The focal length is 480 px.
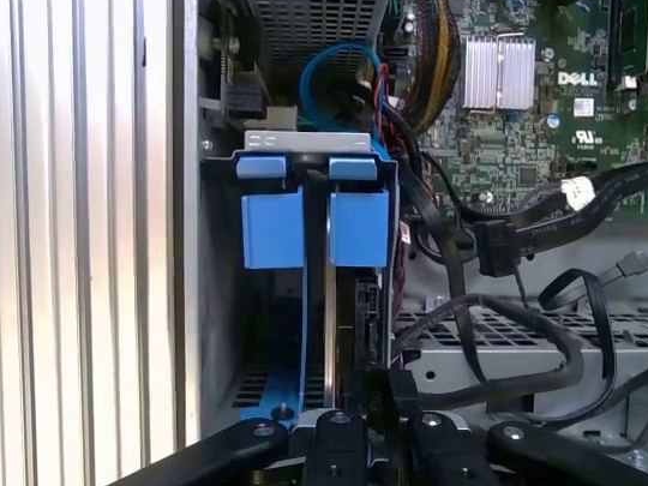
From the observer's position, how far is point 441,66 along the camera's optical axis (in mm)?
221

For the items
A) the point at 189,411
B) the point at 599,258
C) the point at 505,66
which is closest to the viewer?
the point at 189,411

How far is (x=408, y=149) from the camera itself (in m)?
0.227

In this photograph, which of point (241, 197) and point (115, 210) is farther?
point (115, 210)

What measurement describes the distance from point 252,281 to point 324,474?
0.670ft

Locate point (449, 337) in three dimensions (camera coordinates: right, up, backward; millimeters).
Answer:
(66, -50, -249)

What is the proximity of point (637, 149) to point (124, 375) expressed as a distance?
0.378 m

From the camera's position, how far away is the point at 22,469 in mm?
335

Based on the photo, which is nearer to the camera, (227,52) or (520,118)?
(227,52)

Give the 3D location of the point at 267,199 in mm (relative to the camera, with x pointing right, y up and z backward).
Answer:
(-20, 15, -166)

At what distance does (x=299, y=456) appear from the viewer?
0.105 meters

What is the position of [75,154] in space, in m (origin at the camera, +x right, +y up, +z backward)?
(-0.167, 0.059, -0.320)

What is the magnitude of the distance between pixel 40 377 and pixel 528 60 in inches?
15.20

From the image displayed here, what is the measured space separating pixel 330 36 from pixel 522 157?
159 mm

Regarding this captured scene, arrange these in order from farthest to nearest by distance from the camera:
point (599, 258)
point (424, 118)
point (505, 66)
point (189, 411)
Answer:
point (599, 258)
point (505, 66)
point (424, 118)
point (189, 411)

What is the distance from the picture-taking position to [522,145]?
300mm

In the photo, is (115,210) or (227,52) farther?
(115,210)

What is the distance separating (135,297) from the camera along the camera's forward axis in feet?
1.076

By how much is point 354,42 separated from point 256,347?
0.180 meters

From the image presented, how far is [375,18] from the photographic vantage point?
188 mm

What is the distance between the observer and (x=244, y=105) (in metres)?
0.183

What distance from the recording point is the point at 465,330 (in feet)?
0.738

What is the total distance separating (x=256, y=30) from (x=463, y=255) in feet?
0.596
